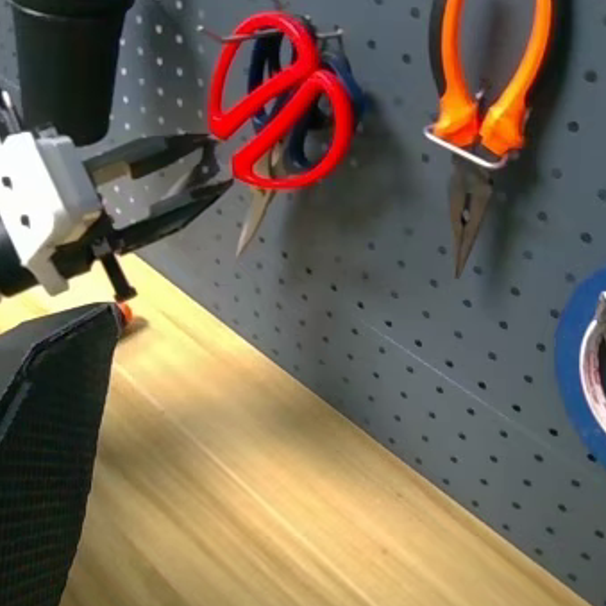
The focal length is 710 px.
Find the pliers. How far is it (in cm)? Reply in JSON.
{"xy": [488, 140], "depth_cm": 32.5}
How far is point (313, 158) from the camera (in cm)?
42.5
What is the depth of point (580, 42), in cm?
30.5
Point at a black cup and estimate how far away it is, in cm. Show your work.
Position in the image: (67, 29)
Endpoints: (17, 48), (119, 36)
Span in pixels = sqrt((119 - 17)^2 + (48 - 36)^2) = 103 px
Real span: about 6.4 cm
Depth = focal length * real span / span in pixels = 710 * 6.4 / 103 = 44.1 cm
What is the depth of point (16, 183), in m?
0.319
